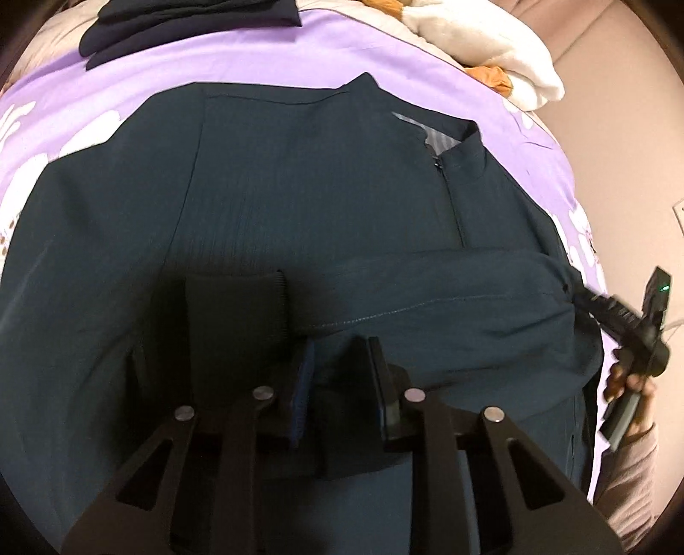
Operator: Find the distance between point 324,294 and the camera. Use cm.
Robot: Approximately 11.5 cm.
